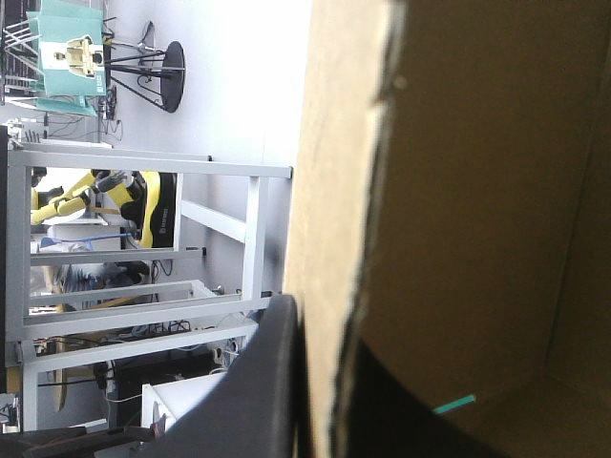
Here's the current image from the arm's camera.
How far does the camera sit from point column 284, row 76? A rough figure will do. It's about 2.0 meters away.
Tell me which of point column 372, row 426 and point column 241, row 67 sits nearer to the lens. Point column 372, row 426 is closer to the camera.
What distance is point column 211, row 78 from the camera at? A rough figure will do. About 2.6 meters.
the camera and point column 203, row 229 more than 6 meters apart? Write 1 for yes and 0 for no. 0
